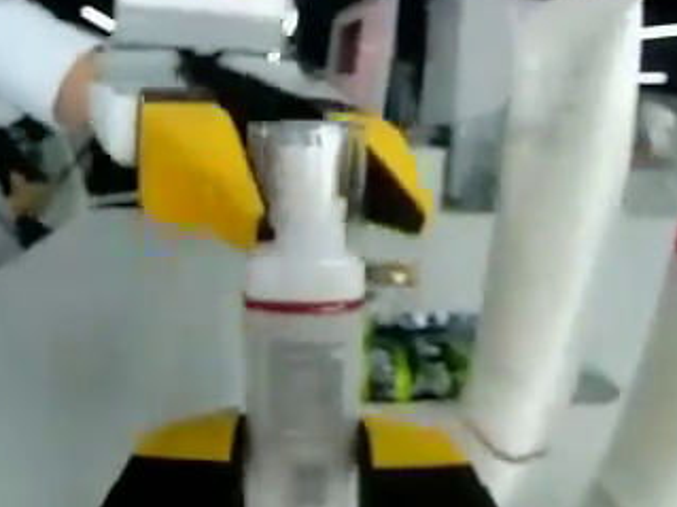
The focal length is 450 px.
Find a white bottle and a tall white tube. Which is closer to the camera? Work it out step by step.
White bottle: pixel (306, 278), depth ≈ 8.9 cm
Tall white tube: pixel (569, 71), depth ≈ 11.5 cm
Comparison: 8.9 < 11.5
Answer: white bottle
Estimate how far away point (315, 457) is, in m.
0.09
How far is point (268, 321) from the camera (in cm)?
9.0
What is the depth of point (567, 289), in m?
0.12
